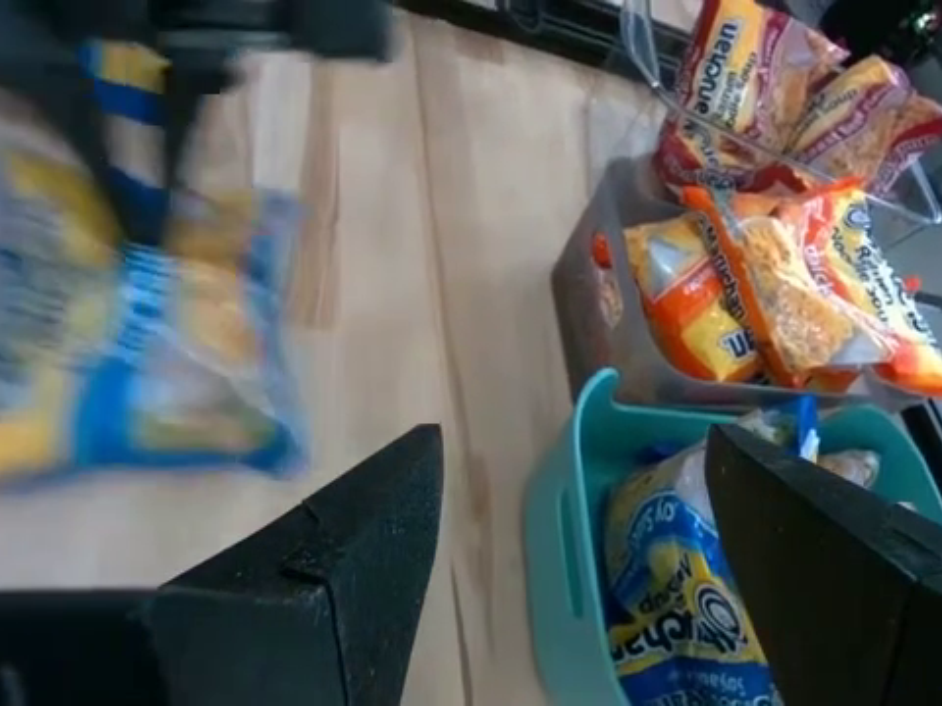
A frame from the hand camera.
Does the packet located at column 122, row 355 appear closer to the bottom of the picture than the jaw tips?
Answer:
No
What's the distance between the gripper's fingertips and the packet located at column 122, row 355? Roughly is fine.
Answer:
Around 220 mm
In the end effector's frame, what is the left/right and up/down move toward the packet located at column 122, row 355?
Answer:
170 mm to the left, 32 mm down
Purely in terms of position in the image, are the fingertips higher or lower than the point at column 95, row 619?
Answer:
Higher
